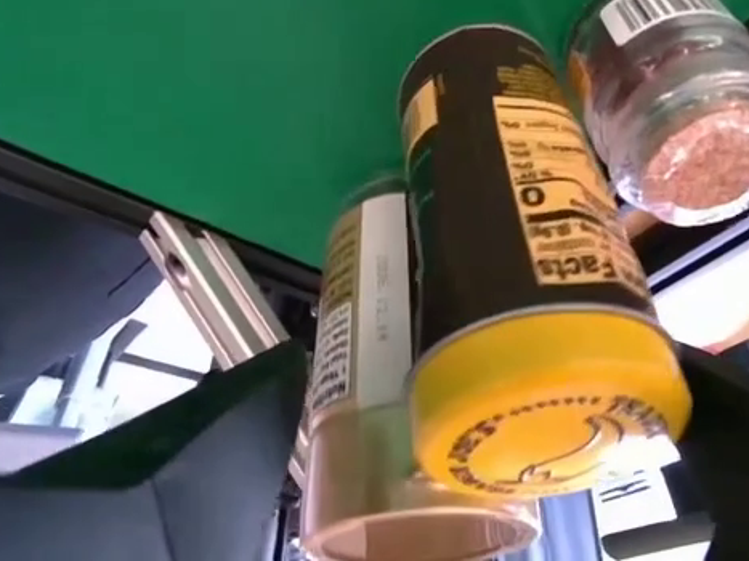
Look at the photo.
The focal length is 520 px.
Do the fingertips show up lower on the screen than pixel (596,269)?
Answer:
yes
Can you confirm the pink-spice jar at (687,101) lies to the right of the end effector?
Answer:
yes
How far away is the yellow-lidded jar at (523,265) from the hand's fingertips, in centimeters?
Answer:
2.6 centimeters
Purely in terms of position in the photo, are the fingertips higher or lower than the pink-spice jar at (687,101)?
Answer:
lower
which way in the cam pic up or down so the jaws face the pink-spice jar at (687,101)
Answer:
up
